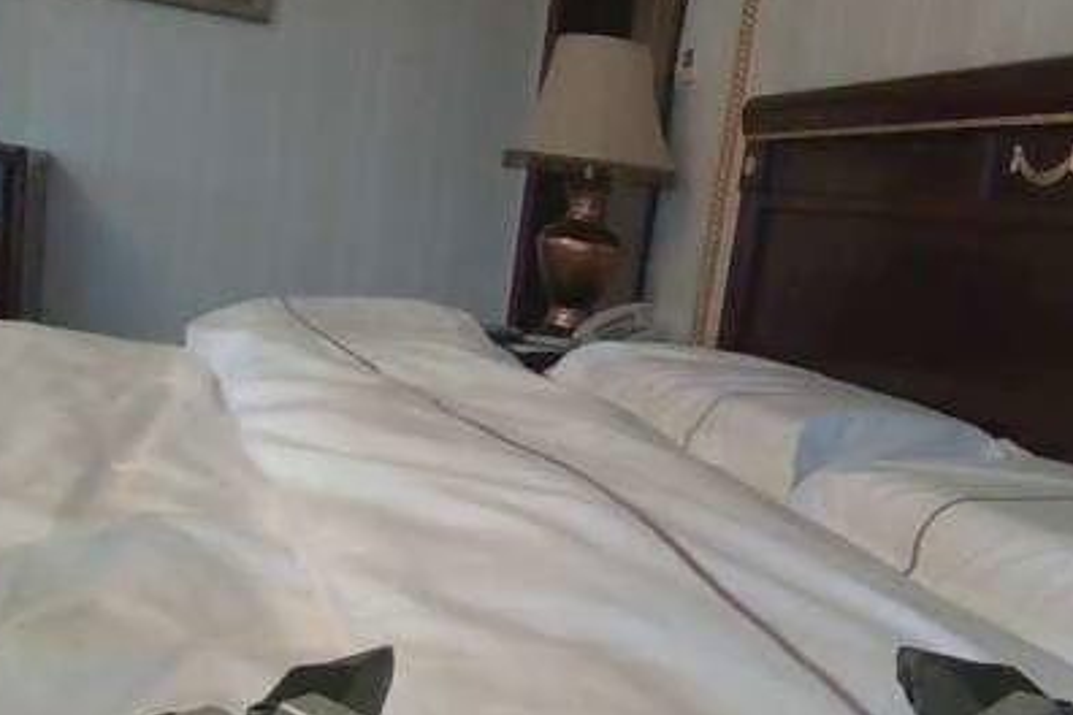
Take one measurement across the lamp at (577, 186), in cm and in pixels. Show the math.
True size: about 58.9 cm
Edges: (540, 270), (641, 45)
Size in the image = sqrt((641 - 540)^2 + (270 - 45)^2) = 247 px
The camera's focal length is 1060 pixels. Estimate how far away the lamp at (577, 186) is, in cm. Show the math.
Distance = focal length * true size / size in the image = 1060 * 58.9 / 247 = 252.8 cm
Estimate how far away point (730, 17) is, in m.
2.48
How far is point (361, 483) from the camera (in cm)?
73.5
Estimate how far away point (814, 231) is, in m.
2.01
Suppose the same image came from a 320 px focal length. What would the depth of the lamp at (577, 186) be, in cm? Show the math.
Distance = focal length * true size / size in the image = 320 * 58.9 / 247 = 76.3 cm
